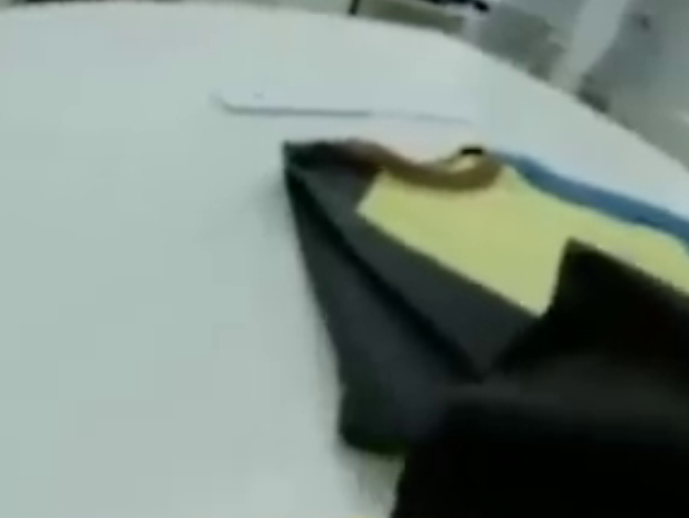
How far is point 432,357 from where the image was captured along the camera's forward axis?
0.178 metres

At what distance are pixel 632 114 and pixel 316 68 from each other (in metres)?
4.300

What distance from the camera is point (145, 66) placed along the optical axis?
44.0 cm

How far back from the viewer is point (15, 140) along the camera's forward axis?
0.272 metres

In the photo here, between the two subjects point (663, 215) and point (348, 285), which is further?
point (663, 215)

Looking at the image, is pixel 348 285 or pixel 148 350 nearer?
pixel 148 350

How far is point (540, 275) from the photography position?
253 millimetres

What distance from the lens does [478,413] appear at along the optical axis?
112 mm

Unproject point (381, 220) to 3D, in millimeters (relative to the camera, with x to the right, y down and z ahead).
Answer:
(19, -20, 264)

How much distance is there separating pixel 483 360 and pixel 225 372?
8.9cm

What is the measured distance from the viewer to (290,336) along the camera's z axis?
187 millimetres

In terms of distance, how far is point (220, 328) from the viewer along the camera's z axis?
0.181 metres

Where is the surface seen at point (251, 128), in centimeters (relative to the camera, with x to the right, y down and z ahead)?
(-6.6, -9.2, 35.0)

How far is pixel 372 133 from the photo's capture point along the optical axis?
0.395 metres

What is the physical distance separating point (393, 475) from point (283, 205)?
160 mm

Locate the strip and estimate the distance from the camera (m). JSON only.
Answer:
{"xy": [319, 107], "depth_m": 0.416}

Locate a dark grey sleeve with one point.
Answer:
(608, 396)

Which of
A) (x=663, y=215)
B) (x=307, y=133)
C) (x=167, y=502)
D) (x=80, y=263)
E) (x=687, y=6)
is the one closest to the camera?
(x=167, y=502)

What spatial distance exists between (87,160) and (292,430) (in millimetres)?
207
